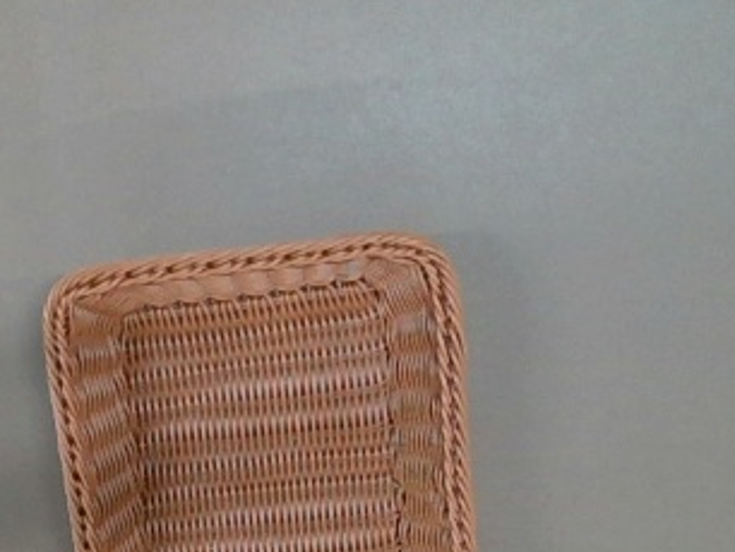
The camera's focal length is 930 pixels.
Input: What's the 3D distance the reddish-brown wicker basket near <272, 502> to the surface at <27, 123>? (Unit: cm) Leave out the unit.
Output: 29.3
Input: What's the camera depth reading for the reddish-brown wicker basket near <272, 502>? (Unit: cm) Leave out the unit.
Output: 60.5
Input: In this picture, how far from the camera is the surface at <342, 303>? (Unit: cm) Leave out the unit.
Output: 59.8
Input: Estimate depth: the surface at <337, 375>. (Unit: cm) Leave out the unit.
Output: 60.2
